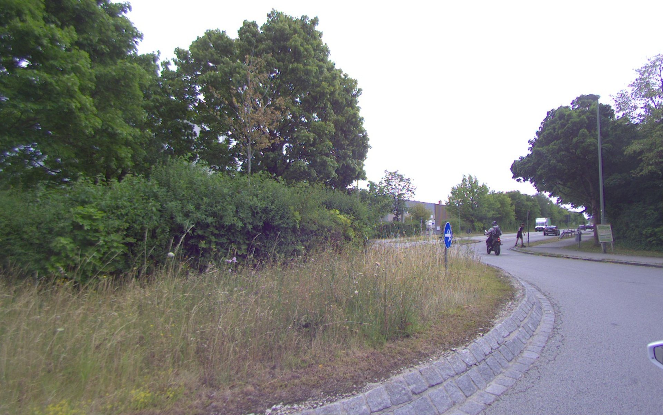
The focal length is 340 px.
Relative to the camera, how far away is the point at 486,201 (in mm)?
72478

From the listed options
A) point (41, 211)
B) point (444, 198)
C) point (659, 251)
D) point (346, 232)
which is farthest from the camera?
point (444, 198)

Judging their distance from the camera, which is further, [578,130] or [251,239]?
[578,130]

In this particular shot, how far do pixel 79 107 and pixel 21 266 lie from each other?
129 inches

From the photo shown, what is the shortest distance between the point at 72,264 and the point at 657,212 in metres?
27.4

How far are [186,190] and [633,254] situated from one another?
1850 centimetres

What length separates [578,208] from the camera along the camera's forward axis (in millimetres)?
30913

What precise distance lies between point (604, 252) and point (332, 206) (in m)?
14.9

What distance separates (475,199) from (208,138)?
2425 inches

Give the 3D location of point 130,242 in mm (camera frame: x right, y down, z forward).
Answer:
(-3407, 520, 5680)

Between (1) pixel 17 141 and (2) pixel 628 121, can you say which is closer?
(1) pixel 17 141

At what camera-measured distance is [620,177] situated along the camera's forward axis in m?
21.3

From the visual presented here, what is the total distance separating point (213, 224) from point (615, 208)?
2634cm

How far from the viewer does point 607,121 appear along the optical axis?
2051cm

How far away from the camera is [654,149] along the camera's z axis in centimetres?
2052

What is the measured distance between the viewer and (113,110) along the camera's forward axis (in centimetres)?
780

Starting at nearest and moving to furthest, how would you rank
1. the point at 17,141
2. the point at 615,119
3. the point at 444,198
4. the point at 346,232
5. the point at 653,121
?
the point at 17,141 → the point at 346,232 → the point at 653,121 → the point at 615,119 → the point at 444,198

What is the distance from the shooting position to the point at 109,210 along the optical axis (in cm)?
559

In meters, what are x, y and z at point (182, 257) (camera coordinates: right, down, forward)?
(-2.68, 0.80, 6.00)

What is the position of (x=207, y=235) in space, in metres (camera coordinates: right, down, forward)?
(-2.24, 0.43, 6.03)

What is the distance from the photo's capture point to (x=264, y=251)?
6.66 m

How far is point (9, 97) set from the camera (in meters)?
6.05

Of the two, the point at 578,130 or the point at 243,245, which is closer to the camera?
the point at 243,245
